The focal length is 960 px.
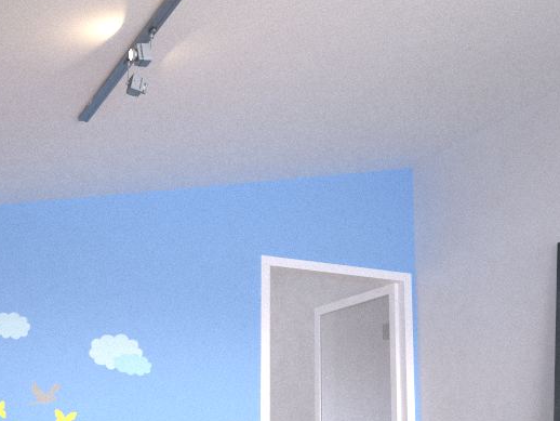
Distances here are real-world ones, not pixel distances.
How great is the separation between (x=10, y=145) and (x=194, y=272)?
1.55 m

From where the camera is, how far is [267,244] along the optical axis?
557 cm

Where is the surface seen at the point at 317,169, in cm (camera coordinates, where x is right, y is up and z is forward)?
(22, 24, 567)

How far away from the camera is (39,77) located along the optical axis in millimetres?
3402

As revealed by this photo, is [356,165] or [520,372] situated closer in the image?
[520,372]

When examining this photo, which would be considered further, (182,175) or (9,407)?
(182,175)

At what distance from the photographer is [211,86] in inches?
152

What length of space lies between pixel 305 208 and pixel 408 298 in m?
0.86

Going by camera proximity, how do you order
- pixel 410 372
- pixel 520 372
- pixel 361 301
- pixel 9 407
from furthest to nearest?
1. pixel 361 301
2. pixel 410 372
3. pixel 520 372
4. pixel 9 407

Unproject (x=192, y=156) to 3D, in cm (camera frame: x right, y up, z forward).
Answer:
(-43, 27, 483)

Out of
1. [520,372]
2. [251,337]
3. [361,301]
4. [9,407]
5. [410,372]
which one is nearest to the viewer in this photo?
[9,407]

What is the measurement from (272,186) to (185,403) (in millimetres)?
1402

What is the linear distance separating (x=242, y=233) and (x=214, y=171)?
1.57ft

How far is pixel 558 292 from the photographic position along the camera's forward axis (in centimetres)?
474

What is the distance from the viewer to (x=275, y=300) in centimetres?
775

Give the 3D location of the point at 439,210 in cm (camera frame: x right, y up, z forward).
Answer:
(97, 0, 586)

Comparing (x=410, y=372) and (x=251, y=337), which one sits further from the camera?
(x=410, y=372)

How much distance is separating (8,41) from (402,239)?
3.44 m

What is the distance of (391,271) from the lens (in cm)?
592

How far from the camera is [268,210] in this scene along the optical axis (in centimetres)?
564

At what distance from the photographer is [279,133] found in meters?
4.76

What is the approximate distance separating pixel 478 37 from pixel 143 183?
199 cm

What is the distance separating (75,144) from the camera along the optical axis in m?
4.23
